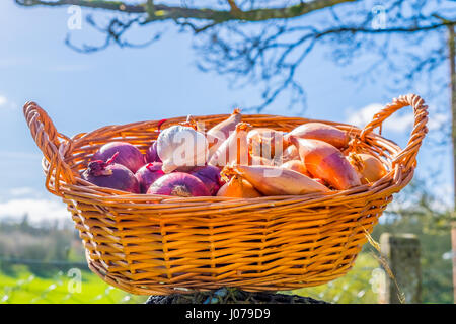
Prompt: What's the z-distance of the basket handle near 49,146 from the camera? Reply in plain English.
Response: 70.5 cm from the camera.

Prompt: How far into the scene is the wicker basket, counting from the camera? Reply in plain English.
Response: It's 65.8 cm away.

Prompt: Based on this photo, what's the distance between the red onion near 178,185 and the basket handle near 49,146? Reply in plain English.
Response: That's roughly 15.3 cm.

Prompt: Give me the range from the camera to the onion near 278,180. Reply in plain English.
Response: Approximately 69.7 cm.

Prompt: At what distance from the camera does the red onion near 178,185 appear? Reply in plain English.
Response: 71.0 cm.

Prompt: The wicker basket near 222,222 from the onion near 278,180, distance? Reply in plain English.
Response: It's about 8.5 cm.

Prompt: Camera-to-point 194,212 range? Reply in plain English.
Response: It's 64.2 cm away.

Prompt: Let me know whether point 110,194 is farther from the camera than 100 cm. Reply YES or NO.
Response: NO.

